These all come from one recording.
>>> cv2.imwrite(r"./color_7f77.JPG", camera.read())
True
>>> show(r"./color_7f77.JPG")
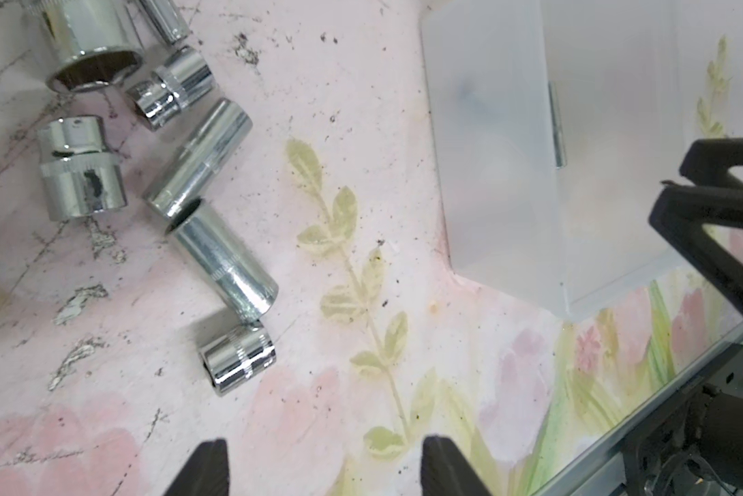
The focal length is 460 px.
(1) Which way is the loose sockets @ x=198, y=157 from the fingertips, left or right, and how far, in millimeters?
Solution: left: 46 mm
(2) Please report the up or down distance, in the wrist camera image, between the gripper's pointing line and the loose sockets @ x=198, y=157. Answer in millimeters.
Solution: up: 27 mm
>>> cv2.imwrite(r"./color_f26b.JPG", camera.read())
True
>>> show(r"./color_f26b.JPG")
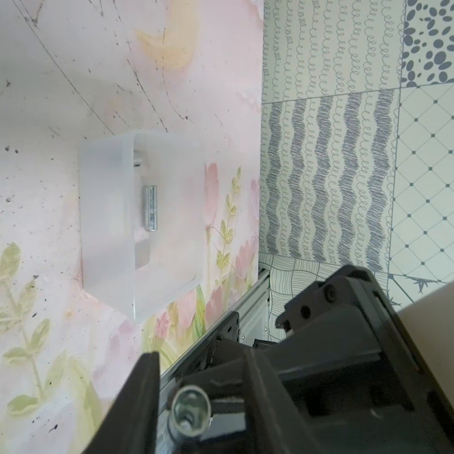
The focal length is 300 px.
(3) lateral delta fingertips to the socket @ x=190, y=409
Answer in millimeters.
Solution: left: 3 mm
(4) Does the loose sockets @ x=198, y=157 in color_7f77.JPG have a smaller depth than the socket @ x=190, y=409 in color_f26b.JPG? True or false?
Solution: false
